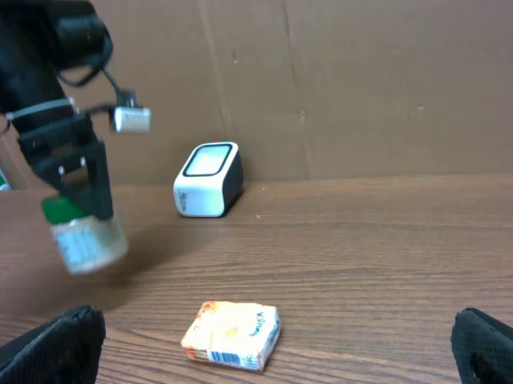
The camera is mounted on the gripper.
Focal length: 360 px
Distance between end-effector fingertips and the green-lidded jar at x=90, y=239 in millimeters? Reply in plain English. My estimate: 337 mm.
